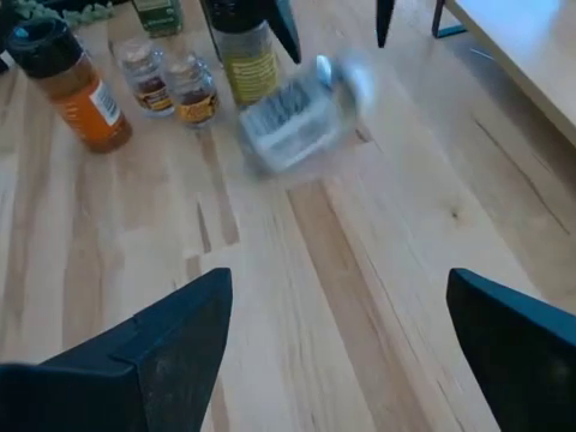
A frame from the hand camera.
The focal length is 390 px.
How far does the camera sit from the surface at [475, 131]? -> 32.0 cm
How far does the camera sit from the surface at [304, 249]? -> 28.0 cm
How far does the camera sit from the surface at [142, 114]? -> 38.1 cm
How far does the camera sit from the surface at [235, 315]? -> 25.9 cm
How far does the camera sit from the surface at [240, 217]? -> 30.2 cm
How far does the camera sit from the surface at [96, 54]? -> 44.6 cm
